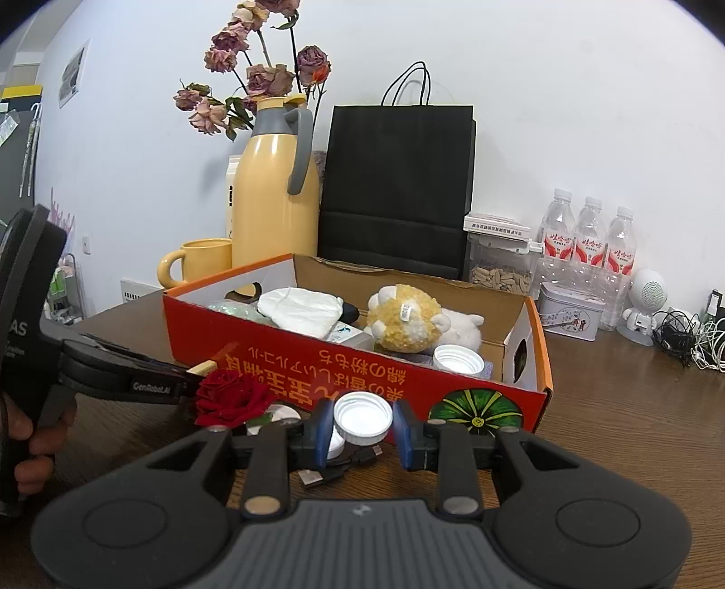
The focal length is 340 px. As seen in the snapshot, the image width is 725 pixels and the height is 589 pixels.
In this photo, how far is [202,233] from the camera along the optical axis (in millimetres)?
849

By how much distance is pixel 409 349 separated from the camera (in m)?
0.272

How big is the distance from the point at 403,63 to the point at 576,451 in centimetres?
70.3

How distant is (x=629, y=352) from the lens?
41.8 centimetres

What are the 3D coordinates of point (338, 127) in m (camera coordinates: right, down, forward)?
(-0.043, -0.351, 0.520)

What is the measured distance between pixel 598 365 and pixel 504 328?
152mm

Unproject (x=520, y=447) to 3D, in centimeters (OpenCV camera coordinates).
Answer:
(4.1, 3.2, 7.7)

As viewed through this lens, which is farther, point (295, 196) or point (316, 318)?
point (295, 196)

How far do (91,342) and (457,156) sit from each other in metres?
0.507

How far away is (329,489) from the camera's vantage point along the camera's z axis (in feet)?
0.615

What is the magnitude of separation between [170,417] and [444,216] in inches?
17.95

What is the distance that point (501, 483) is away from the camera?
7.7cm

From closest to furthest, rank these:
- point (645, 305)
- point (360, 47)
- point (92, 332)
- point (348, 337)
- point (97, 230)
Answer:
point (348, 337) < point (92, 332) < point (645, 305) < point (360, 47) < point (97, 230)

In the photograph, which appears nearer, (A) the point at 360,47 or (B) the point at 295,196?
(B) the point at 295,196

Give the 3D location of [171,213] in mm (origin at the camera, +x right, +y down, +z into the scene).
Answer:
(-591, -348, 876)

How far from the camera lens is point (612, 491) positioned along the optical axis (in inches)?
1.95

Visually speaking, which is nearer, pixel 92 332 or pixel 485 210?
pixel 92 332

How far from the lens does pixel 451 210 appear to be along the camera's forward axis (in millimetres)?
487

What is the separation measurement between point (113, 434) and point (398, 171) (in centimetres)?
52.0

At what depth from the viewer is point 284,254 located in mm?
454

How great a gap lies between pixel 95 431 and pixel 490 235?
0.509 metres

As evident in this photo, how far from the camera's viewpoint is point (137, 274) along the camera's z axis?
103.4 cm

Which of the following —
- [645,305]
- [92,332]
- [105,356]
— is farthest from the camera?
[645,305]
